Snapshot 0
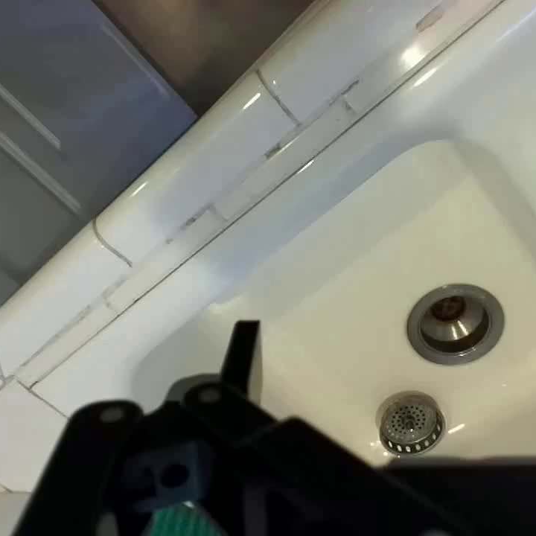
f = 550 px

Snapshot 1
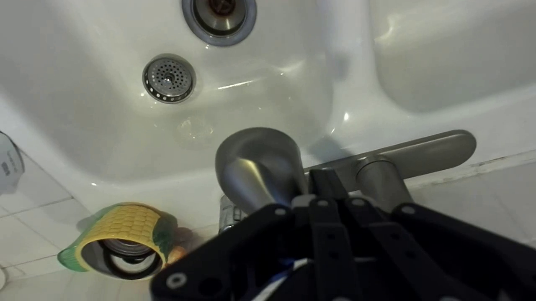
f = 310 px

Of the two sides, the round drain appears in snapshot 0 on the right.
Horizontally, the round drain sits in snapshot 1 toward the left.
